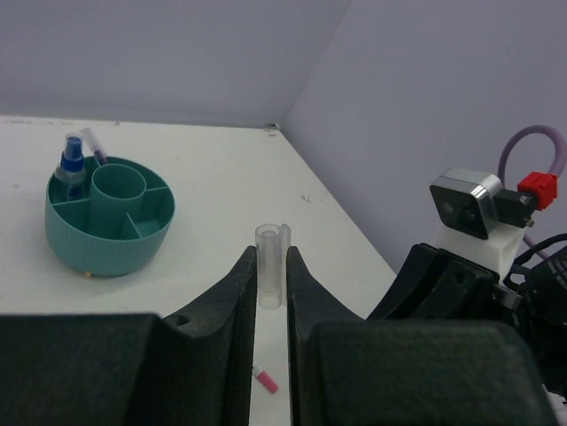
- farther object (pixel (465, 26) | pixel (274, 108)): pixel (274, 108)
- estimated depth of pixel (87, 70): 24.0 inches
- farther item, pixel (497, 137) vs pixel (3, 259): pixel (497, 137)
- Euclidean distance pixel (465, 26) to pixel (87, 70): 28.4 inches
- closest to lens, pixel (79, 273) or pixel (554, 36): pixel (79, 273)
- direct distance pixel (3, 259)–pixel (554, 36): 34.9 inches
